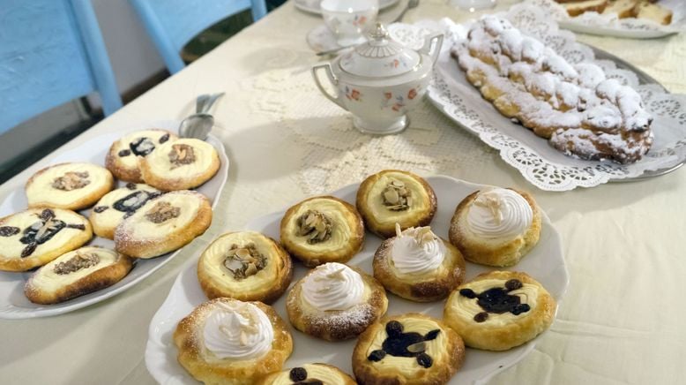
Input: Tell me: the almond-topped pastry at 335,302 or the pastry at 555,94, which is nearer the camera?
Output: almond-topped pastry
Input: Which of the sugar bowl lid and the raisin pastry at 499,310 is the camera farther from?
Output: sugar bowl lid
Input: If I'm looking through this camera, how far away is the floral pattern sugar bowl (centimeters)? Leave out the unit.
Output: 86.6
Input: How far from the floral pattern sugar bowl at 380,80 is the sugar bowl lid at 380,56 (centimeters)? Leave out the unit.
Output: 2.7
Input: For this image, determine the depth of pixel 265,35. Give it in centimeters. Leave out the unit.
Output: 120.9
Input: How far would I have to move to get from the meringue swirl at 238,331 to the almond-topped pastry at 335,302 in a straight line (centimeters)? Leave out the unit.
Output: 8.7
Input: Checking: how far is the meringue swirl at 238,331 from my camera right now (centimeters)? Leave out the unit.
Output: 64.1
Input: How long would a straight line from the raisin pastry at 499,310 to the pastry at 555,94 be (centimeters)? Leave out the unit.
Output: 35.5
